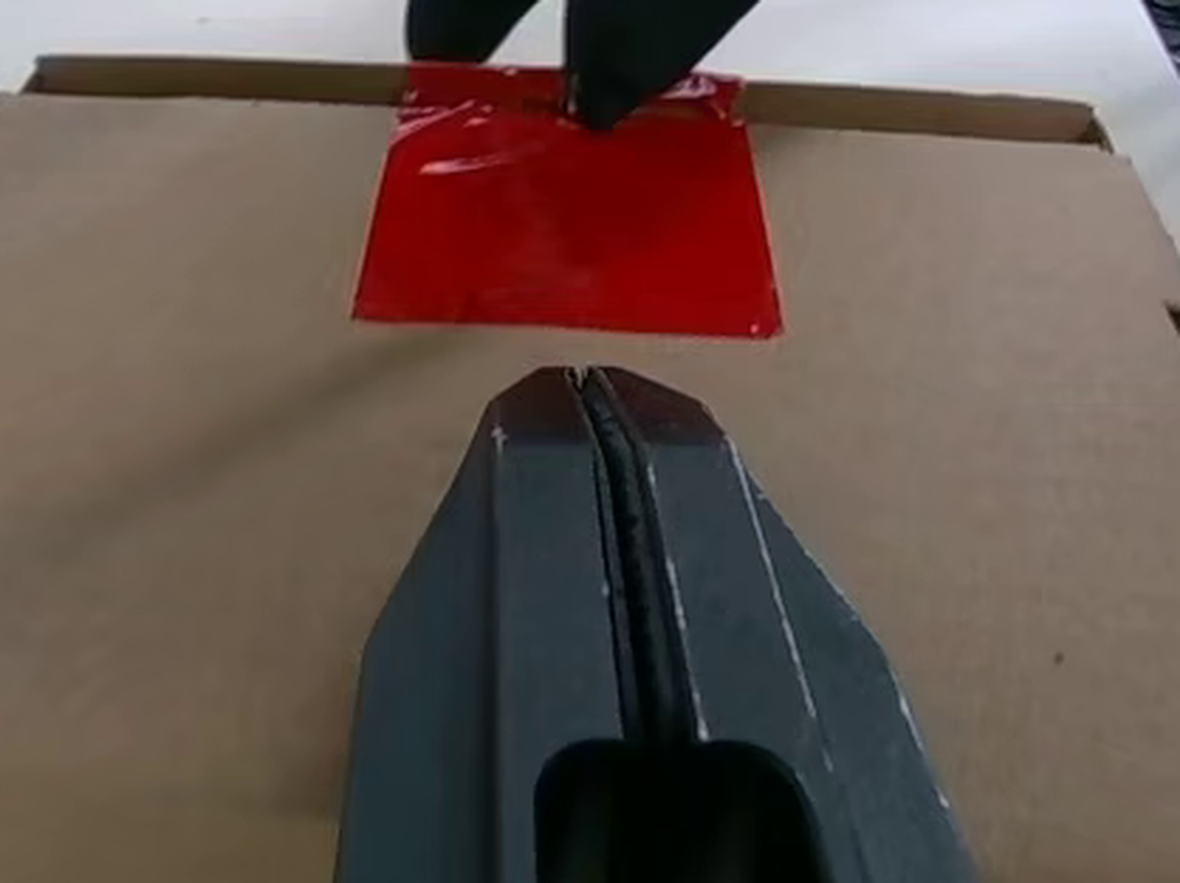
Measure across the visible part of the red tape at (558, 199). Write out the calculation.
Physical size ≈ 4.5 cm
Endpoints: (379, 191), (762, 209)
Apparent size = √((762 − 379)² + (209 − 191)²) = 383 px
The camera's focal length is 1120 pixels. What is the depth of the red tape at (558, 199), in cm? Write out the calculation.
Depth = focal length × physical size ÷ apparent size = 1120 × 4.5 ÷ 383 = 13.2 cm
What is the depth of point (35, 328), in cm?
11.8
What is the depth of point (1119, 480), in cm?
10.4
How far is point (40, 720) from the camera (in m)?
0.088
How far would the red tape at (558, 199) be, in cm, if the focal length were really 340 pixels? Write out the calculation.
Depth = focal length × physical size ÷ apparent size = 340 × 4.5 ÷ 383 = 4.0 cm
